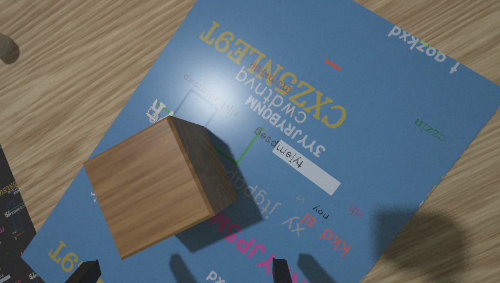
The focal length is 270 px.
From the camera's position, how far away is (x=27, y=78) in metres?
0.207

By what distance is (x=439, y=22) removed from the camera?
0.518ft

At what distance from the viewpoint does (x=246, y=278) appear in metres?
0.146

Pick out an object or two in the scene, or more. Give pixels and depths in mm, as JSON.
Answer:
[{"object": "book", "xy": [288, 142], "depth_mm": 146}, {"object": "cube", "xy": [158, 184], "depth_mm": 109}]

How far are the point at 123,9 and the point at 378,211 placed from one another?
0.700 ft

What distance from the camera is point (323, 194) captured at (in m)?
0.141

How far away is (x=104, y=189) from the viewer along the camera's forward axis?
0.372ft

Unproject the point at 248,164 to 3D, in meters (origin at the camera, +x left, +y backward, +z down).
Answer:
(0.001, -0.149, 0.013)

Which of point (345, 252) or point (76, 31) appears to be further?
point (76, 31)

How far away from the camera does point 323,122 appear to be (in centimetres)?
14.3

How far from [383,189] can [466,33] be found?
106mm

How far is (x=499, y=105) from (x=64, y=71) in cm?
27.2

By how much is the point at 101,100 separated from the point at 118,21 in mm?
59

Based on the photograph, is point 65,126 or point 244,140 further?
point 65,126

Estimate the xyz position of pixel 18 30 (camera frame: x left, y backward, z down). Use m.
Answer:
(0.182, -0.211, -0.088)

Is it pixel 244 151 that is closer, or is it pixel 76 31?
pixel 244 151

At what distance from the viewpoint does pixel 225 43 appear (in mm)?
155

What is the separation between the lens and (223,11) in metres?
0.156
